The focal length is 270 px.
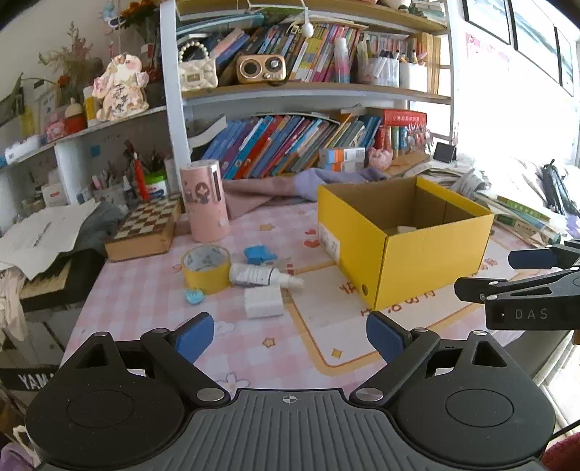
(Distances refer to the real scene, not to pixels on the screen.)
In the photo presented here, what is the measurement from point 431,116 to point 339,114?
1.406 ft

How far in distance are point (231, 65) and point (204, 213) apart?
17.58 inches

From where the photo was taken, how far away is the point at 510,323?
0.111m

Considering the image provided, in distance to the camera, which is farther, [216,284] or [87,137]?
[87,137]

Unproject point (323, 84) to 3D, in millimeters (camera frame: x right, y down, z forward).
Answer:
(91, -467, 659)

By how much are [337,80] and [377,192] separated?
448mm

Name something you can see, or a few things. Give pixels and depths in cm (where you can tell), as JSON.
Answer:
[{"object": "white tube", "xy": [261, 276], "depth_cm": 39.8}, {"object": "white block", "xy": [262, 302], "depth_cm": 35.2}, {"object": "yellow cardboard box", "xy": [428, 261], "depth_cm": 34.0}, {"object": "bookshelf", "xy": [308, 90], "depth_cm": 68.9}, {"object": "small blue clip", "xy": [193, 296], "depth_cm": 38.9}, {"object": "yellow tape roll", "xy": [205, 268]}]

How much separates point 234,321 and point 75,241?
44.7 cm

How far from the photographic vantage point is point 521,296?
10.8cm

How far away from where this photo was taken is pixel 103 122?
0.553 m

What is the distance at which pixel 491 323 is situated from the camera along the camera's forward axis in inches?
4.89

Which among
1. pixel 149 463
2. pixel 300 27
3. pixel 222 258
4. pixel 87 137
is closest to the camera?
pixel 149 463

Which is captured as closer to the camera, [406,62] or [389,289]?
[389,289]

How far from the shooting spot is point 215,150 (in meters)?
0.739

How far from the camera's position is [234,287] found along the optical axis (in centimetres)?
42.2

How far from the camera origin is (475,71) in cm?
98.9

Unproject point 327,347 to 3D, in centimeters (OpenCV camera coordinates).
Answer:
(4.5, 11.8, 31.1)

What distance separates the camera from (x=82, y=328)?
1.085 ft
